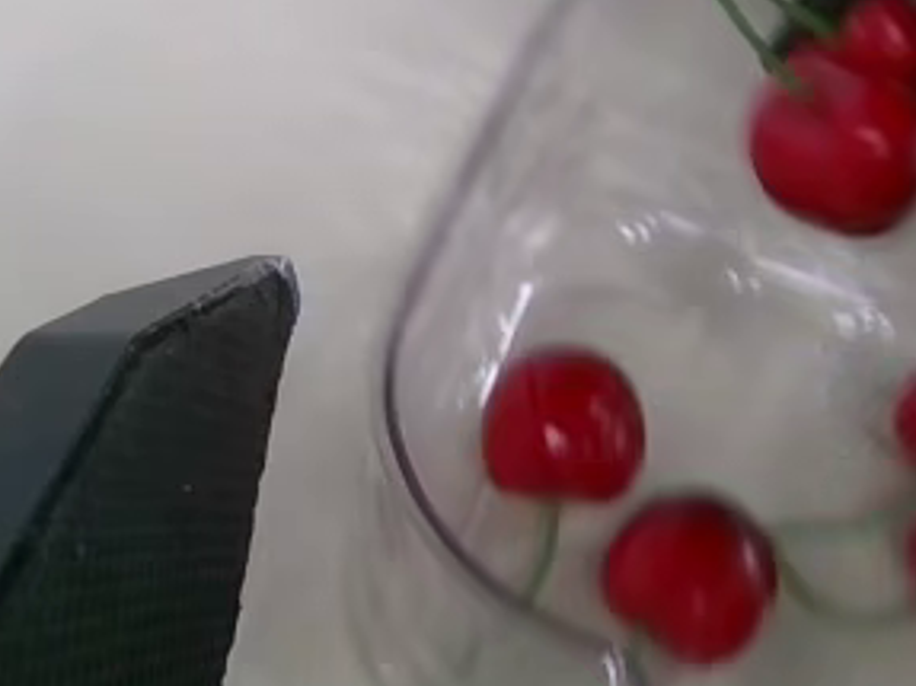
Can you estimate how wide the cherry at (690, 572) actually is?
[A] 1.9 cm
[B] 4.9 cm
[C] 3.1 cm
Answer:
C
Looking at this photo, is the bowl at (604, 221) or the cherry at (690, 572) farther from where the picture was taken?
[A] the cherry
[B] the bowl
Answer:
B
